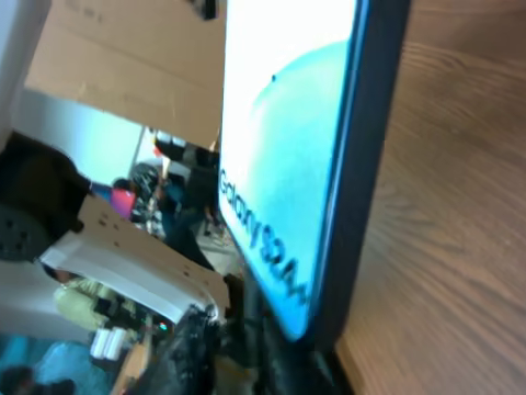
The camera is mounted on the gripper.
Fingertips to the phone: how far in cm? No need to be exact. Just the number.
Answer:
7
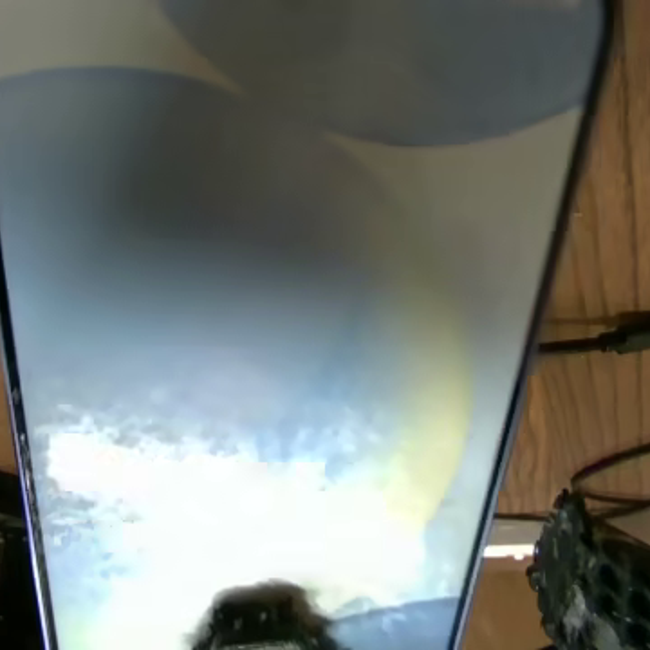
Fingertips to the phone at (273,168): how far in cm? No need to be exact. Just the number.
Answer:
6
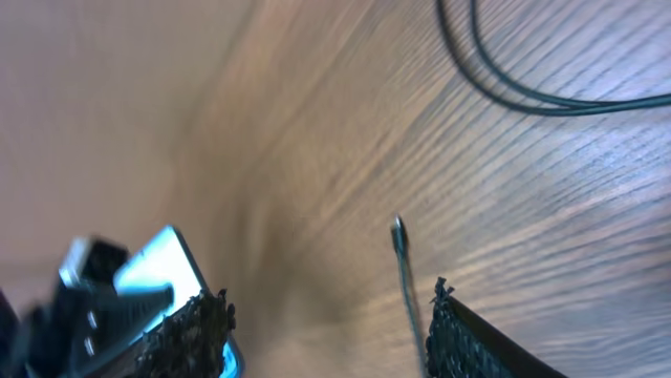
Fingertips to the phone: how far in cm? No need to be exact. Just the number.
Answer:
25
